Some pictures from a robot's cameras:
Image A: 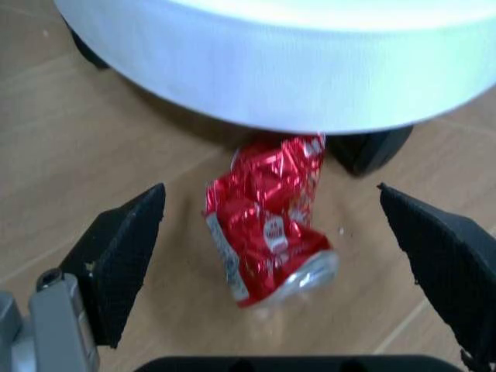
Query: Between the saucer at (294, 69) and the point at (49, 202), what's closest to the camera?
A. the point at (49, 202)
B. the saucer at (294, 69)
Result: B
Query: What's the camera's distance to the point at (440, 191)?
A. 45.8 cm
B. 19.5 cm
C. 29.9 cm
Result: B
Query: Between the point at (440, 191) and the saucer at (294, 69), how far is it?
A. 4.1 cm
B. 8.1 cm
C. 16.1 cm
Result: C
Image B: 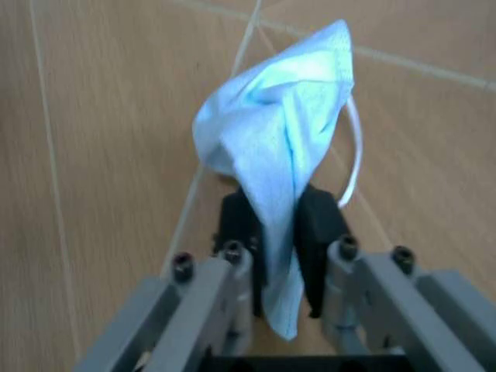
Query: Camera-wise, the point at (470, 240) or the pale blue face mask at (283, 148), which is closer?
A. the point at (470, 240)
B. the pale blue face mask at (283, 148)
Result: B
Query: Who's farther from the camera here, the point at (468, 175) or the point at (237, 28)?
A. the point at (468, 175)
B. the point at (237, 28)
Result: B
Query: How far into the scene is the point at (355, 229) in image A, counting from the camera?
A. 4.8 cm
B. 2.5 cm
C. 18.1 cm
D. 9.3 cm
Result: C
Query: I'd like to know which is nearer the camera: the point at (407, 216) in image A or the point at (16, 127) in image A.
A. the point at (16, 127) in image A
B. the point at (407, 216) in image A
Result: B
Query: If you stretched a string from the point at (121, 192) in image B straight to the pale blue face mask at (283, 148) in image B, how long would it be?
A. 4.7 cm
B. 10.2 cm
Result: B
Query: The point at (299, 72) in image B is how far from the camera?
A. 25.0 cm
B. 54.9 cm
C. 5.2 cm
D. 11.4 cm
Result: D
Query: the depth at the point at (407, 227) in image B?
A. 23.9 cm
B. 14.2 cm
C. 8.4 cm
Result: B
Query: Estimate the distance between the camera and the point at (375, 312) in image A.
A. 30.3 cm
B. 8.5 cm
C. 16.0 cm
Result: C
